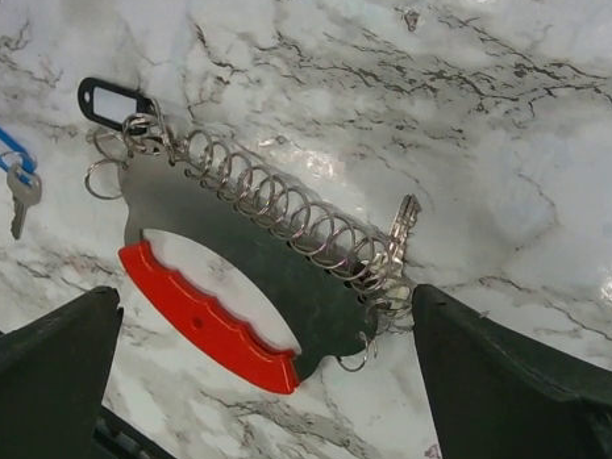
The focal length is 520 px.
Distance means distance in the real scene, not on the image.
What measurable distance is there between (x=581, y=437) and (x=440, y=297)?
0.066 m

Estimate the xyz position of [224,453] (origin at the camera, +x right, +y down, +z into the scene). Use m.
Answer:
(-0.047, 0.128, 0.294)

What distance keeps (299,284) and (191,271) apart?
66 mm

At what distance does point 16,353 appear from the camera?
9.3 centimetres

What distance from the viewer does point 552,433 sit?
0.072 m

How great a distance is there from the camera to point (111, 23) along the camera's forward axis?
0.240 meters

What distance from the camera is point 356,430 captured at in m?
0.250

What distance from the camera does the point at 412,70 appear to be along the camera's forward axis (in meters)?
0.190

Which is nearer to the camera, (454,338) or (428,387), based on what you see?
(454,338)

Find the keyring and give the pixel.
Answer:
(254,245)

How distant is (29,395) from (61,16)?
22.1 cm

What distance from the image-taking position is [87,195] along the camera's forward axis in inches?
11.03

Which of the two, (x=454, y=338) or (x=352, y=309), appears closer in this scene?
(x=454, y=338)

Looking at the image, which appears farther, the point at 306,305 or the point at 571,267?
the point at 306,305

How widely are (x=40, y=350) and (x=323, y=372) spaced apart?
0.547 ft

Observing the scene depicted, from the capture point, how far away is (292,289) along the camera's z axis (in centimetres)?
23.2

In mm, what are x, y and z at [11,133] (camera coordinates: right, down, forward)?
(-172, -56, 292)

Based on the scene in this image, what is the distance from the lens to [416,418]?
0.234m
